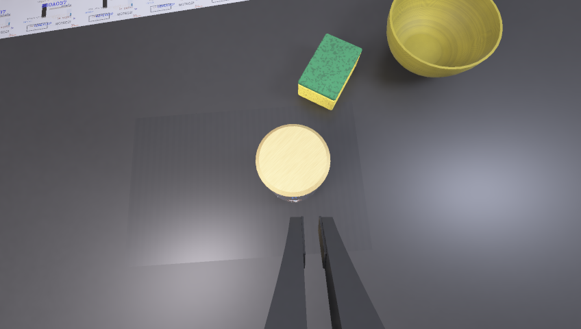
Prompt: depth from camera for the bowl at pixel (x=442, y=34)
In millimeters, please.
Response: 369 mm

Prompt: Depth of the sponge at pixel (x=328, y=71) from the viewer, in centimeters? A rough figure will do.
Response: 33 cm

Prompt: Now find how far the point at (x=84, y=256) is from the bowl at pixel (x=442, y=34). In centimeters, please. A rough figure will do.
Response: 62 cm

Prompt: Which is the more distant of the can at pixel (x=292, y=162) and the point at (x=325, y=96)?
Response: The point at (x=325, y=96)

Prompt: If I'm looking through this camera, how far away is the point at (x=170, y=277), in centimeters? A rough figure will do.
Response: 31 cm

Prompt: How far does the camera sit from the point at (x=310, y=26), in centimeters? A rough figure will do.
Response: 39 cm

